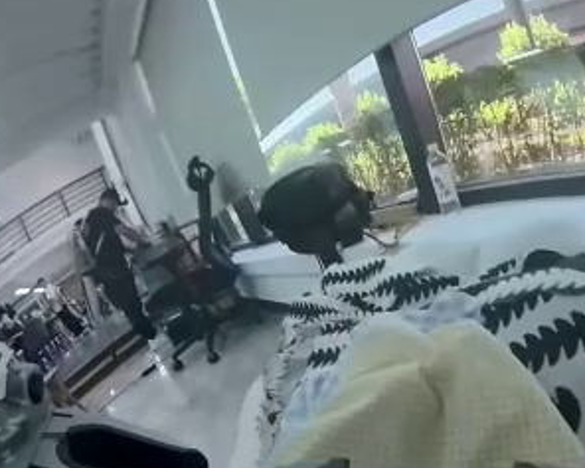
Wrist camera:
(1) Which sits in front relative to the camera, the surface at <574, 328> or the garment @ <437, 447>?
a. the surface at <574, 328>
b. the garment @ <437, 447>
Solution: b
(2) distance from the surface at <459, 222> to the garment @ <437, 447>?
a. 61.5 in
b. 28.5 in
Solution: b
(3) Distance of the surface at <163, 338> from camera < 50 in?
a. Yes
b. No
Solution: b
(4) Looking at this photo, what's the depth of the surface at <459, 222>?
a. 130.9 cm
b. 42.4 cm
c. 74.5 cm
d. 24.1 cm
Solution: c
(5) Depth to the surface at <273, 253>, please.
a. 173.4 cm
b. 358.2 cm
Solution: a
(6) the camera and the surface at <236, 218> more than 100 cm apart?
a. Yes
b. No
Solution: a
